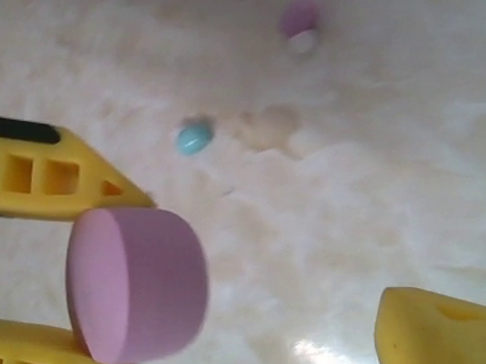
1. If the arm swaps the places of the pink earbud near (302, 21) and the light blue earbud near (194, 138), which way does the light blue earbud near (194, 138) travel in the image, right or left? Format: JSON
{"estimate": "right"}
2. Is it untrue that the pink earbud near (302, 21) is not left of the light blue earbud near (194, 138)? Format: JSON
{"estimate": "no"}
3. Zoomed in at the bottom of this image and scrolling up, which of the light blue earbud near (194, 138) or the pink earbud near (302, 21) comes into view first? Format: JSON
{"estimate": "the light blue earbud"}
